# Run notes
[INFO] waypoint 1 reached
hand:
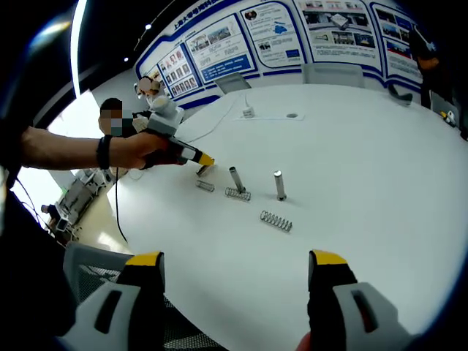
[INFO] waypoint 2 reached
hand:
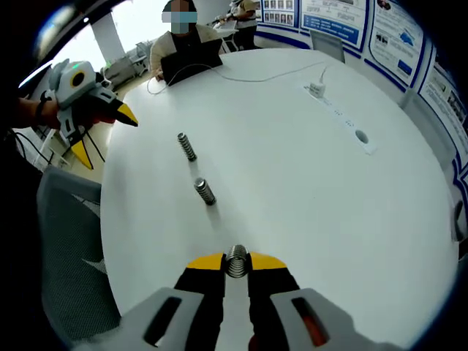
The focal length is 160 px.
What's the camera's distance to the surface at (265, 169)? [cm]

The depth of the surface at (265, 169) is 23.6 cm.

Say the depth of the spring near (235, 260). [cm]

The spring near (235, 260) is at a depth of 9.8 cm.

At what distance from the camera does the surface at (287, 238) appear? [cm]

Judging by eye, the surface at (287, 238) is 18.5 cm from the camera.

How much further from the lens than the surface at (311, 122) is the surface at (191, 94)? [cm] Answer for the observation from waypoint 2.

With the surface at (311, 122) set to zero depth, the surface at (191, 94) sits at 9.0 cm.

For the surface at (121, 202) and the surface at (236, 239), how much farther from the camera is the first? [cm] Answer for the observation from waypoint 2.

The surface at (121, 202) is farther from the camera than the surface at (236, 239) by 3.9 cm.

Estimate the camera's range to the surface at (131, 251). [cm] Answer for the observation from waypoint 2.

The depth at the surface at (131, 251) is 18.6 cm.

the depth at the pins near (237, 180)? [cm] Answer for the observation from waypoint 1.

Relative to the camera, the pins near (237, 180) sit at a depth of 27.5 cm.

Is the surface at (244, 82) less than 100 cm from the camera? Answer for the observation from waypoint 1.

No.

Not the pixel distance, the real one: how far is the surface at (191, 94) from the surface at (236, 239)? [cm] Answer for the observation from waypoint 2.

Straight-line distance, the surface at (191, 94) to the surface at (236, 239): 38.7 cm.

